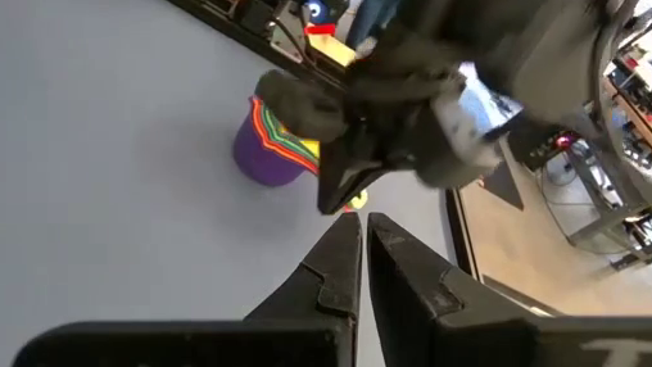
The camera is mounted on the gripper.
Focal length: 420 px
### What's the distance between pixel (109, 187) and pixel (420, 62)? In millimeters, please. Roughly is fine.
254

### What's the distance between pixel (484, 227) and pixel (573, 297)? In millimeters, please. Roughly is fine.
740

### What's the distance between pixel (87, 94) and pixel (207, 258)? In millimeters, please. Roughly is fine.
184

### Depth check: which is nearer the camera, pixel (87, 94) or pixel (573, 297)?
pixel (87, 94)

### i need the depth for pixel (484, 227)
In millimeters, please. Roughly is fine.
2410

